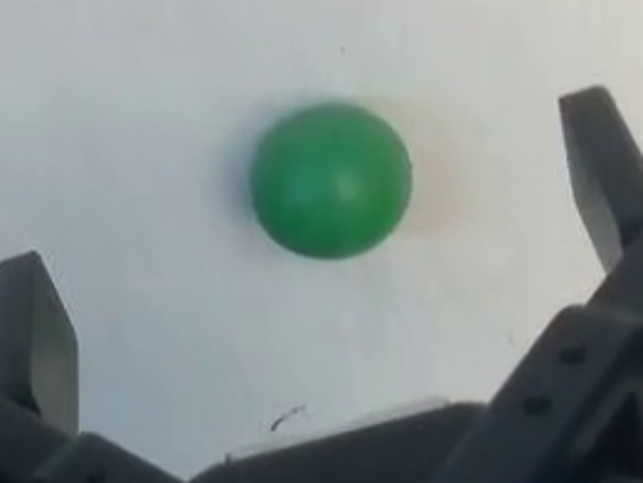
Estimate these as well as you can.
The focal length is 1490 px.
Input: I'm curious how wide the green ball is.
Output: Around 4.2 cm.
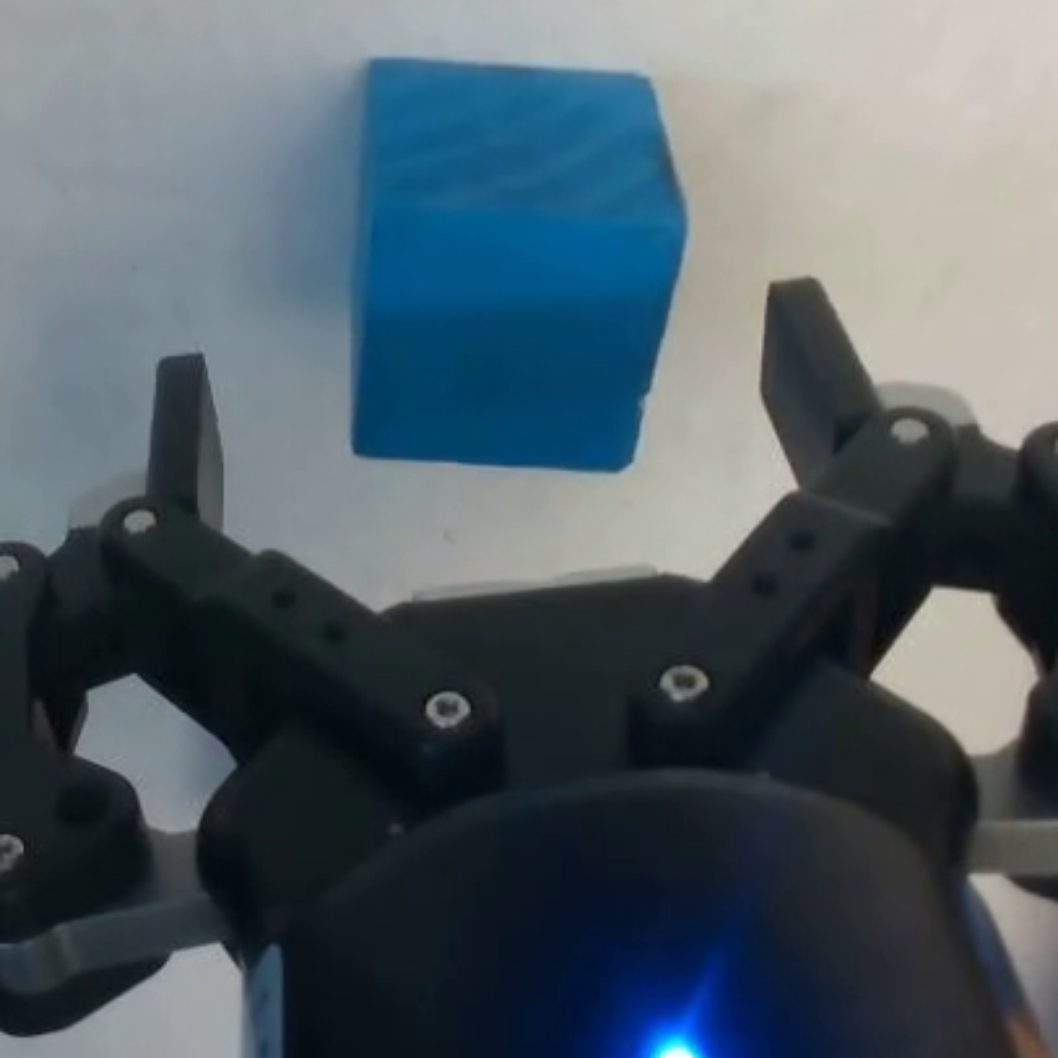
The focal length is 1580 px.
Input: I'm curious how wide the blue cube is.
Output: Around 4.8 cm.
